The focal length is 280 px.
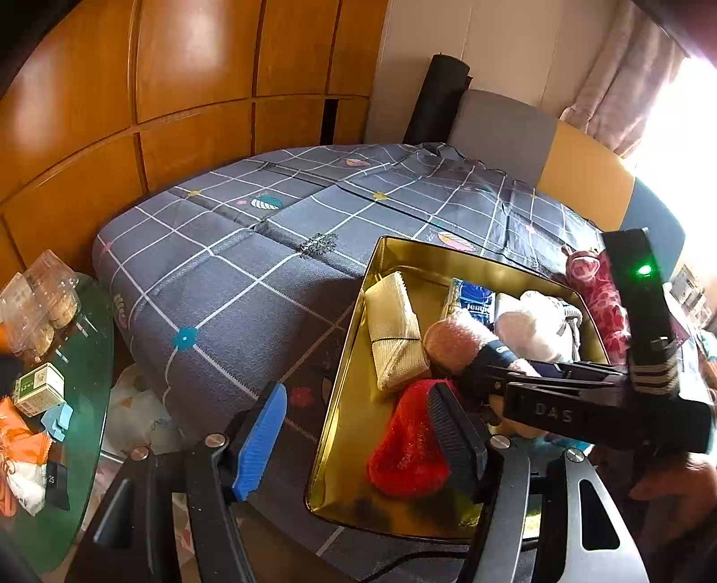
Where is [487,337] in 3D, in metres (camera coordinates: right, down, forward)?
(0.099, 0.018, 0.191)

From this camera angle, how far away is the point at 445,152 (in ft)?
2.779

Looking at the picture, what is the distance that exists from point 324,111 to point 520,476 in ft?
4.012

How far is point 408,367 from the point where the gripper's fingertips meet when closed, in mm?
90

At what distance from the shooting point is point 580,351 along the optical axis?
24.7 cm

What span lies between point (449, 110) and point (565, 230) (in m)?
0.682

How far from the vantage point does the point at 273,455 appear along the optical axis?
0.585ft

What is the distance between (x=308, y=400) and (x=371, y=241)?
0.249 m

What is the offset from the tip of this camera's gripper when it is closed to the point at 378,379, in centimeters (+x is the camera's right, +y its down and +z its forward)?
(1.8, 1.7, 8.1)

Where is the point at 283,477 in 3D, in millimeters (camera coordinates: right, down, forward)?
(-53, 120, 171)

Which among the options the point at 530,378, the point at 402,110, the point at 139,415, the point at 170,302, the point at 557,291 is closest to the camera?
the point at 530,378

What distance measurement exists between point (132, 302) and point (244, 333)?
0.170 metres

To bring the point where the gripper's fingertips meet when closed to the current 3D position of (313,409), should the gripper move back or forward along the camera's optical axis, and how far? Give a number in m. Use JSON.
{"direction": "forward", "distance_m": 0.077}

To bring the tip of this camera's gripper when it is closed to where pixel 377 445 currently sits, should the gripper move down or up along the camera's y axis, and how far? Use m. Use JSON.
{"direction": "down", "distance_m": 0.061}

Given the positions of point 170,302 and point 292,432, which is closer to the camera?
point 292,432

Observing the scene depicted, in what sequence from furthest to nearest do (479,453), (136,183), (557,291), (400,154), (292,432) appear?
(400,154) > (136,183) > (557,291) > (292,432) > (479,453)

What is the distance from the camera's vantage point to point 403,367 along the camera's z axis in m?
0.212

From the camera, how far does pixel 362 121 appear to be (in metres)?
1.147

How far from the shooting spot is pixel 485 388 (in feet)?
0.551

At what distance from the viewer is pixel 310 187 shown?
0.490m

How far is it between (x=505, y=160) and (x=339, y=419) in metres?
1.029

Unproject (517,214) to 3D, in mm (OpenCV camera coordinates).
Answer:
(399, -244, 565)

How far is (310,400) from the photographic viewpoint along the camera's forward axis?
0.212 meters

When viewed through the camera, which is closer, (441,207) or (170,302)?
(170,302)

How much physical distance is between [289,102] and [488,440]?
105.7 centimetres

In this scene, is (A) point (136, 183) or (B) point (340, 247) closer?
(B) point (340, 247)

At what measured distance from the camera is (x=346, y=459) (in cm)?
18.0
